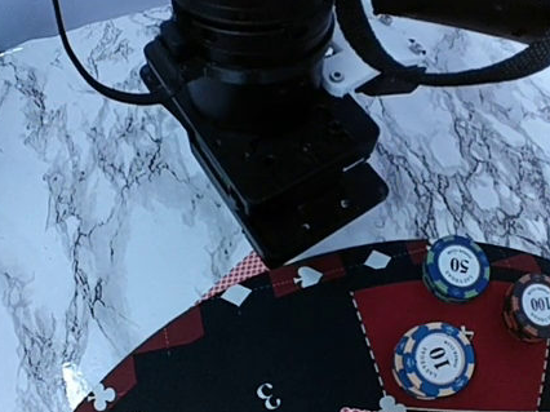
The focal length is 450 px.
(1) Give me the range from the camera to the surface at (546, 243). Use mm.
Solution: About 265 millimetres from the camera.
(2) Looking at this photo, what's the depth of the surface at (182, 380)? Use mm.
Solution: Roughly 218 millimetres.
(3) What's the distance to the surface at (322, 391) from the camera position? Use mm.
Solution: Its depth is about 216 millimetres.
(4) What's the camera depth reading for the surface at (443, 127)? Use mm.
Solution: 318 millimetres, roughly.
(5) Which is the far one, the surface at (492, 52) or the surface at (276, 30)?
Solution: The surface at (492, 52).
(6) Say the depth of the surface at (375, 297). Use mm.
Solution: I'd estimate 243 millimetres.
